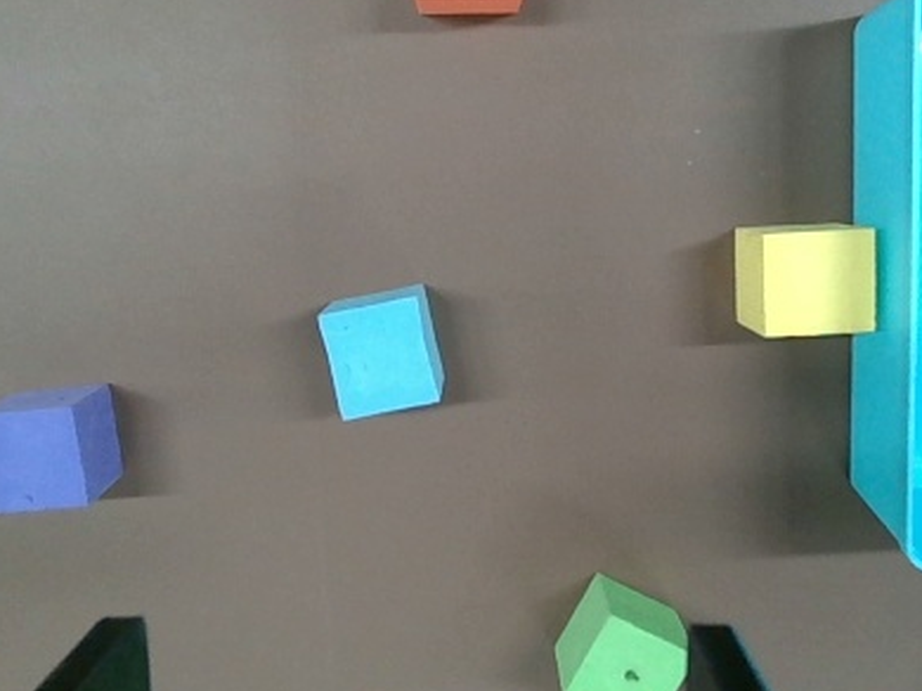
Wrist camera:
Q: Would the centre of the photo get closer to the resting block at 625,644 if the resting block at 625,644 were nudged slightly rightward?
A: No.
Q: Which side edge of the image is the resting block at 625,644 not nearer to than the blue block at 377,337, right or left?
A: Left.
